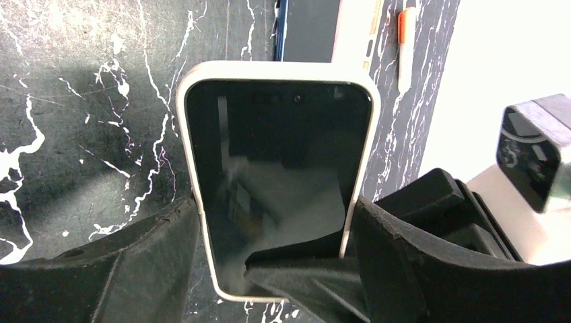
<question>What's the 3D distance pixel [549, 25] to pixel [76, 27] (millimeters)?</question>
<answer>746</answer>
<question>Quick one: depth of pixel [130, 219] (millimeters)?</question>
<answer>175</answer>
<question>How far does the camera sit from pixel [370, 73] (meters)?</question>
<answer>0.364</answer>
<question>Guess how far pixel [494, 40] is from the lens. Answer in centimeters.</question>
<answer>59.0</answer>
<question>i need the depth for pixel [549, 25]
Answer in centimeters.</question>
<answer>53.7</answer>
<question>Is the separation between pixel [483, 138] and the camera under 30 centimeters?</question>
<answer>No.</answer>
